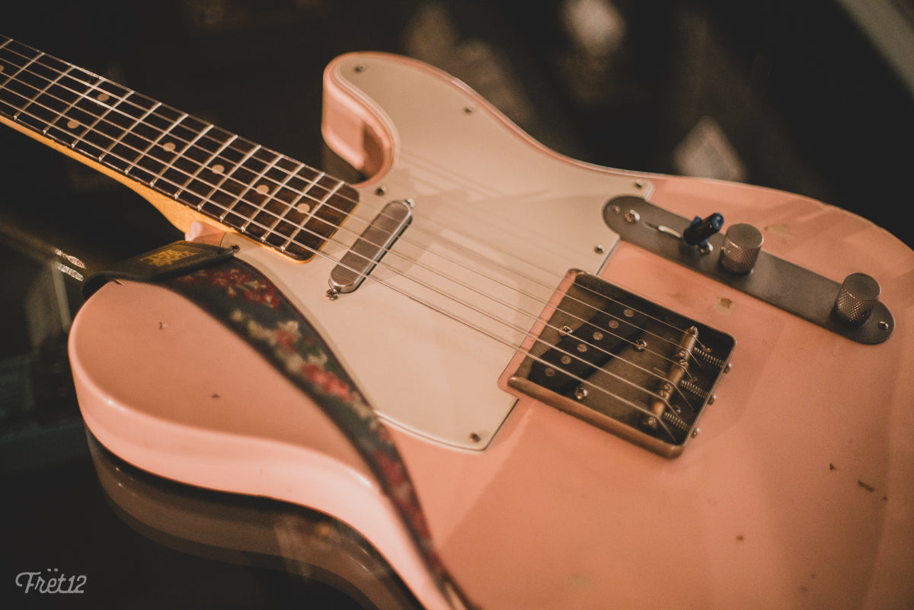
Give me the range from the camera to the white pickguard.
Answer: 452 millimeters.
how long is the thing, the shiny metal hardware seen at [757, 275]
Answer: 162 millimeters.
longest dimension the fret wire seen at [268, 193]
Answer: 44 millimeters.
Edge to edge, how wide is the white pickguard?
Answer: 190 millimeters.
